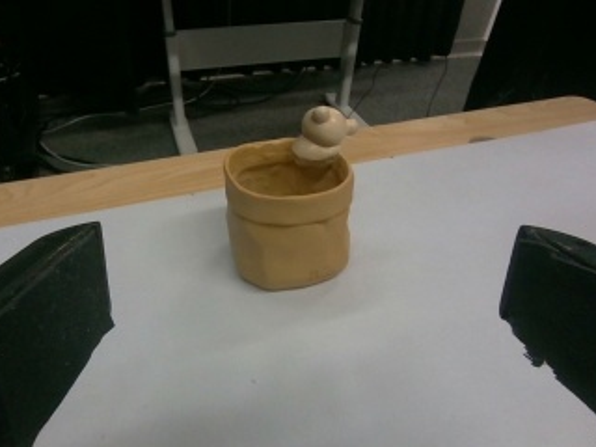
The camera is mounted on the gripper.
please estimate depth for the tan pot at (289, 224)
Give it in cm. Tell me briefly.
Seen from the camera, the tan pot at (289, 224) lies at a depth of 22.9 cm.

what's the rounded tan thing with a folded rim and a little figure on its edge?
a small pot or planter

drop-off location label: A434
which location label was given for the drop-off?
A434

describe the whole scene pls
A tan pot with a small animal-like figure on its rim sits on a white surface with a wooden edge behind it. Dark gripper fingers come in from the left and right sides. In the background there's a grey metal stand, dark curtains and some cables on the floor.

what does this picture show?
A tan pot with a small figure on its rim, standing on a white-topped table between two dark gripper fingers.

